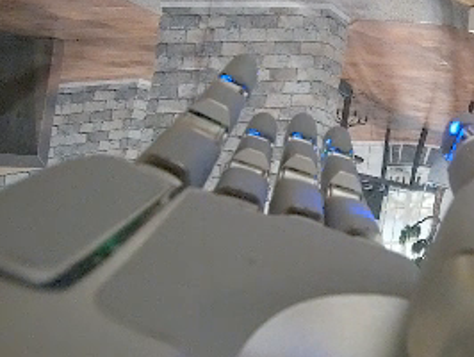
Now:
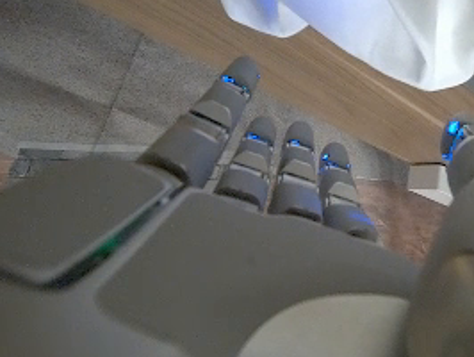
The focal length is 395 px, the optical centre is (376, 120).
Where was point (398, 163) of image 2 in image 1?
[458, 7]
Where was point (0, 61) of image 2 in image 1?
out of view
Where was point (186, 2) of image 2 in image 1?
out of view
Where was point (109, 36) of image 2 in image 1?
out of view
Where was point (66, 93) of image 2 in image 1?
out of view
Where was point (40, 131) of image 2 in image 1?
out of view
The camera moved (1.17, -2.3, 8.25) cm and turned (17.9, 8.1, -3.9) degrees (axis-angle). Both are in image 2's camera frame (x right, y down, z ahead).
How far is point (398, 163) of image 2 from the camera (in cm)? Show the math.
Match in image 1: (458, 7)
Lens distortion: small, but non-square pixels can throw off triangulation
Depth by eye: about 73.5 cm
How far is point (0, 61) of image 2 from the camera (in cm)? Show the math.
Match in image 1: out of view, so can't triangulate
Depth by eye: about 35.2 cm
